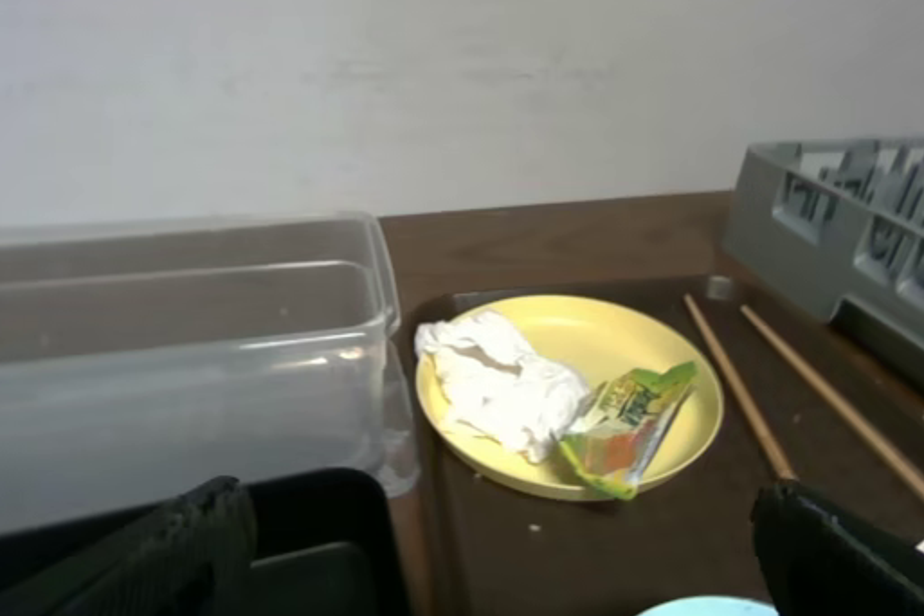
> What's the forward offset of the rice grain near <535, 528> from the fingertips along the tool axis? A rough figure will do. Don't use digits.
five inches
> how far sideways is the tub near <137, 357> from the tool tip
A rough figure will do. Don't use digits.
nine inches left
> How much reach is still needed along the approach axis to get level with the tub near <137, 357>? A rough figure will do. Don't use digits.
nine inches
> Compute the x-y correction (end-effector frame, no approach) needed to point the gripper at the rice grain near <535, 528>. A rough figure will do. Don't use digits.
one inch right; six inches down
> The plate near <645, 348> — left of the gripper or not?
no
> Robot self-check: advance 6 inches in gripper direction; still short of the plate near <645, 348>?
yes
